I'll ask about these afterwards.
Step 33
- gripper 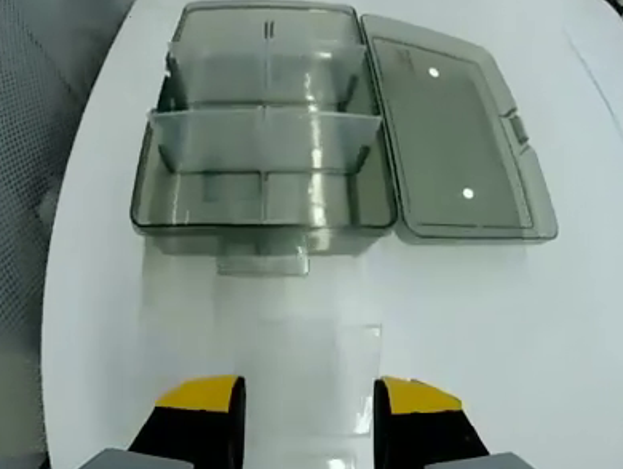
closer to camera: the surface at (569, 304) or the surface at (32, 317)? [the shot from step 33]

the surface at (32, 317)

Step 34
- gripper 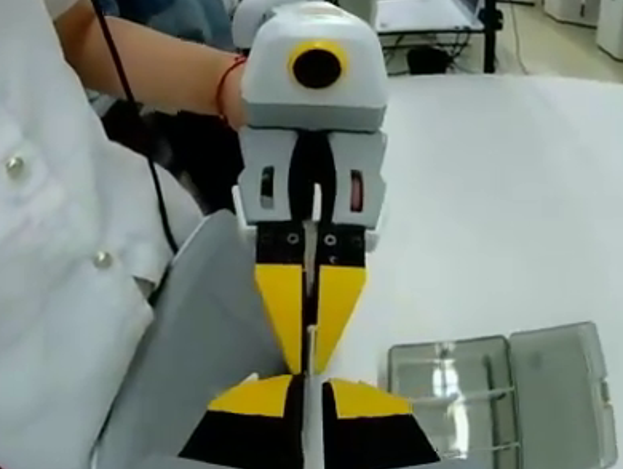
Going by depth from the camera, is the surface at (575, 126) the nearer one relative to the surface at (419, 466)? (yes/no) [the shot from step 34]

no

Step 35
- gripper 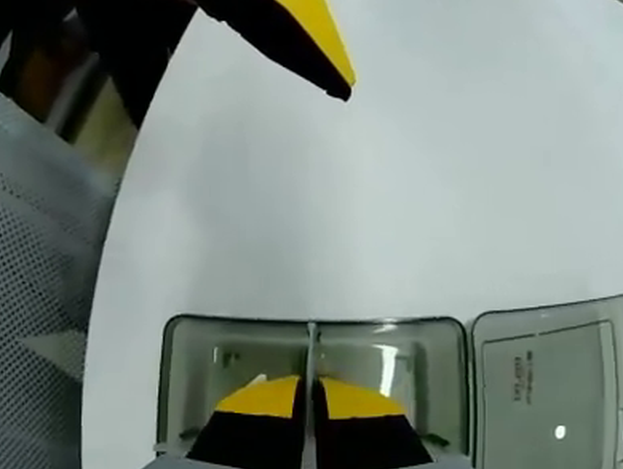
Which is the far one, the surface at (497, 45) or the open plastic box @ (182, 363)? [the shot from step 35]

the surface at (497, 45)

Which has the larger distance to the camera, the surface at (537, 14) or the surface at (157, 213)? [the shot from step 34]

the surface at (537, 14)

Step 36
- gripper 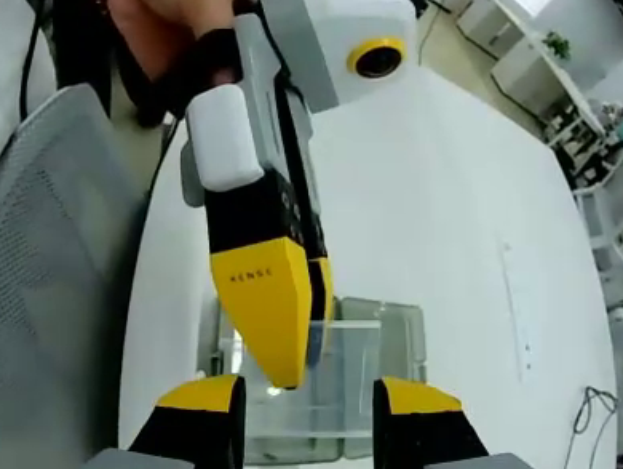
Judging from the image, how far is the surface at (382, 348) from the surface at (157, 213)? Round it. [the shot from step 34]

10in

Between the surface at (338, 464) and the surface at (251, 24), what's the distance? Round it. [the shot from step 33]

11in

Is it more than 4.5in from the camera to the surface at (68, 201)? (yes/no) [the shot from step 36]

yes

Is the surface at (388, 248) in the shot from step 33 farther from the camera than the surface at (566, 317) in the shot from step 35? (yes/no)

yes

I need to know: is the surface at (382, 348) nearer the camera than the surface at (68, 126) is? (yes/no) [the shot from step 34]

no

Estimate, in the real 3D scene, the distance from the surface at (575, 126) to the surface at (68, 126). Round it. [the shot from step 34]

30in

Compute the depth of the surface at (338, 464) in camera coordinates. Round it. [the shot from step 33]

6in

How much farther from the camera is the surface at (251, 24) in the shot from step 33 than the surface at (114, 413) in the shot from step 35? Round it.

2in

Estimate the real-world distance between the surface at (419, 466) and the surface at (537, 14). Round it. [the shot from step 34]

199in

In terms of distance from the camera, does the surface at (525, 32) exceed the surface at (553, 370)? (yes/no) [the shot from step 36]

yes

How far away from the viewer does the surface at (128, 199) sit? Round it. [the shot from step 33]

7in

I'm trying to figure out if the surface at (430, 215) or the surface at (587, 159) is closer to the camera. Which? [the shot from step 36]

the surface at (430, 215)

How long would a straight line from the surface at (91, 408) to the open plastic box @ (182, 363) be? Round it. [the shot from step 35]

4in

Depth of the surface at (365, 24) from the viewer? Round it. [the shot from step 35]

10in

